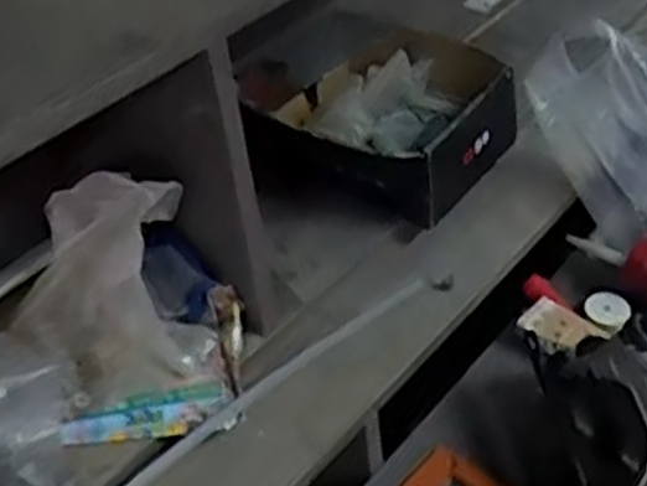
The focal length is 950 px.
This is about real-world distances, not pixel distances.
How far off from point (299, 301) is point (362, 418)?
0.129m

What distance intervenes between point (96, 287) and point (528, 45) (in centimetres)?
73.7

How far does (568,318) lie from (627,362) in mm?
177

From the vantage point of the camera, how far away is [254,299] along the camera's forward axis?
858 millimetres

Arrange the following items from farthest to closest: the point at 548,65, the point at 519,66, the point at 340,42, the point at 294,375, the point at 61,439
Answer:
1. the point at 519,66
2. the point at 340,42
3. the point at 548,65
4. the point at 294,375
5. the point at 61,439

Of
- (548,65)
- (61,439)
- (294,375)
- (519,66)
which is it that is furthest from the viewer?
(519,66)

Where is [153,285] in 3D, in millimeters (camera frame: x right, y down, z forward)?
(-157, 39, 889)

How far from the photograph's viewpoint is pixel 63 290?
0.758m

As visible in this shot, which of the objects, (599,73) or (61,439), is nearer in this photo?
(61,439)

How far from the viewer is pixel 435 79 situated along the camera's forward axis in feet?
3.561

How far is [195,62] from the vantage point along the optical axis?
0.710 meters

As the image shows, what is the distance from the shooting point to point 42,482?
73.1 centimetres

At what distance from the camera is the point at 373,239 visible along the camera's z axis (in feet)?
3.276

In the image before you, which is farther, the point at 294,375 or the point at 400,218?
the point at 400,218

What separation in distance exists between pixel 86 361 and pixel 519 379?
0.399 meters

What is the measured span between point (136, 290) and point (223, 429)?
0.456 ft

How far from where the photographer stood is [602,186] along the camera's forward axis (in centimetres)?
100.2

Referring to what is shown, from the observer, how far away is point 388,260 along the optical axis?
1001 mm

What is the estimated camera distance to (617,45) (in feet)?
2.899

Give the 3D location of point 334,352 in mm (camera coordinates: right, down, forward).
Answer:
(10, 98, 859)

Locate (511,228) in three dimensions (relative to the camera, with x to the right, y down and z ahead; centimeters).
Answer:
(19.6, -1.5, 98.6)

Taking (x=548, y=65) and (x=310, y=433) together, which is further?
(x=548, y=65)

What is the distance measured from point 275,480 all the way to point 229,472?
0.038 m
